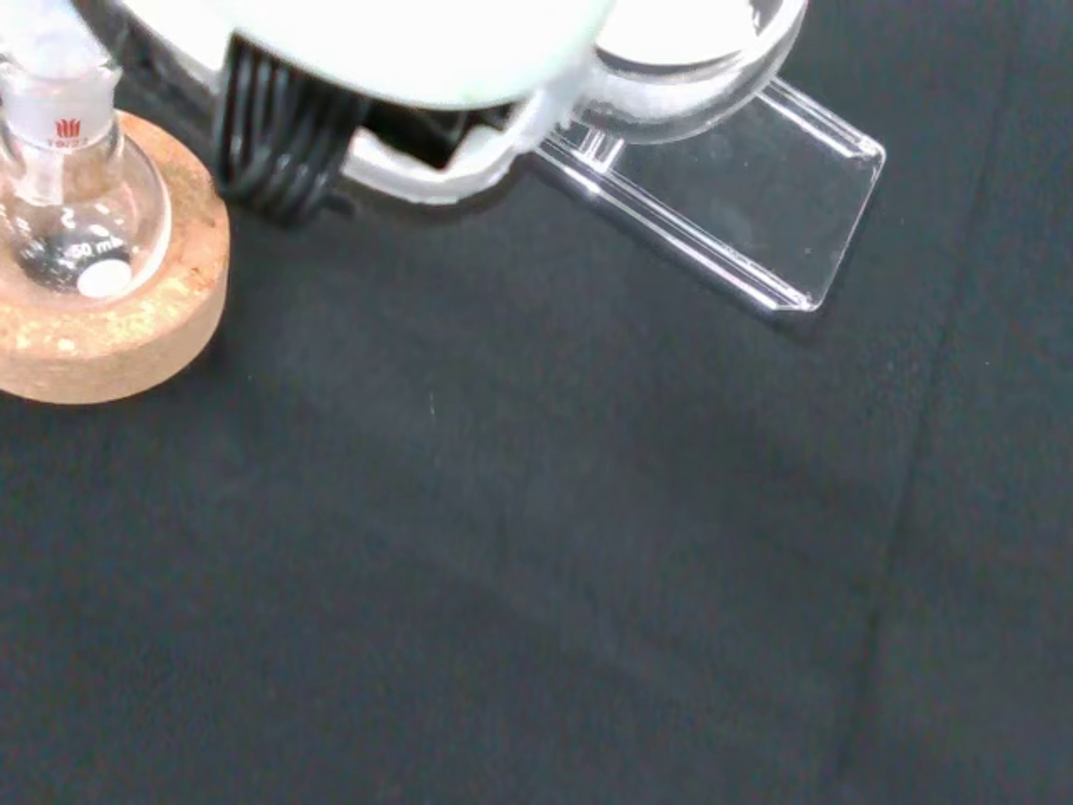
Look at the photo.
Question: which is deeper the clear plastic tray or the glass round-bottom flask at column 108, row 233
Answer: clear plastic tray

